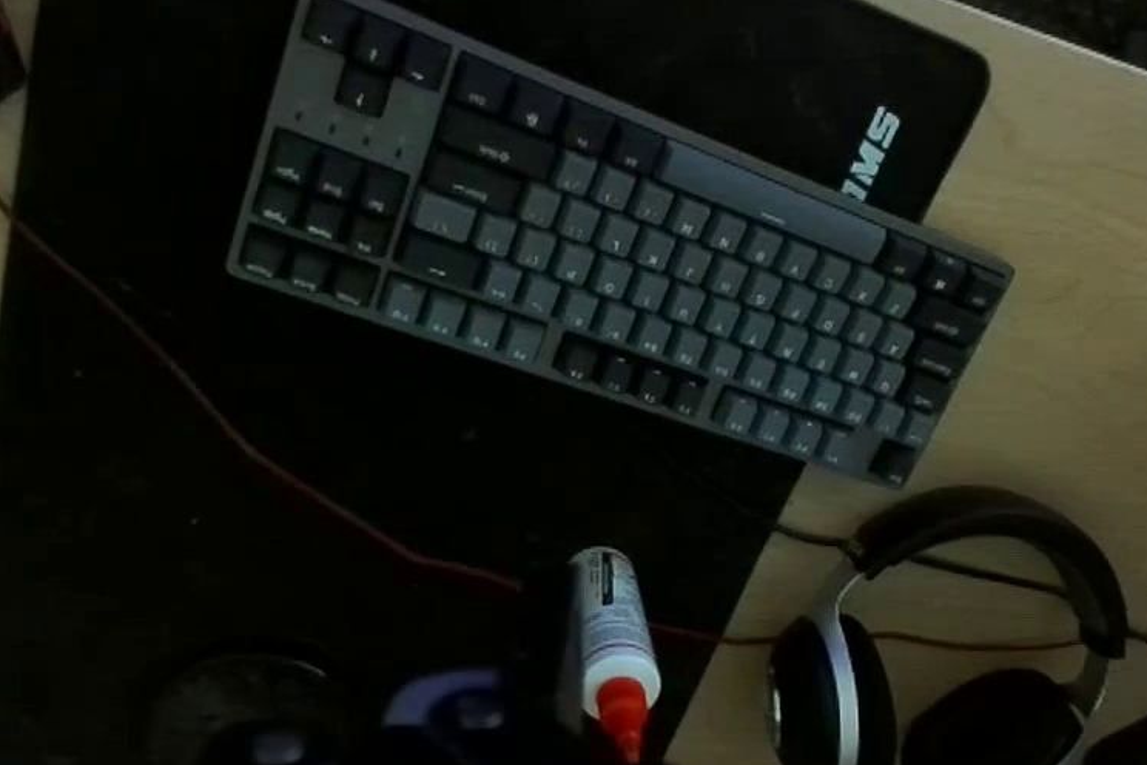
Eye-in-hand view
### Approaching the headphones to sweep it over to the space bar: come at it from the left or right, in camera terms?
right

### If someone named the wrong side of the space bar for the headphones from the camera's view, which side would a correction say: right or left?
right

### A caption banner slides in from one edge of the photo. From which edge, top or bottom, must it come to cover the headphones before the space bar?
bottom

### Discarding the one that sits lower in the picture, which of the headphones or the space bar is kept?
the space bar

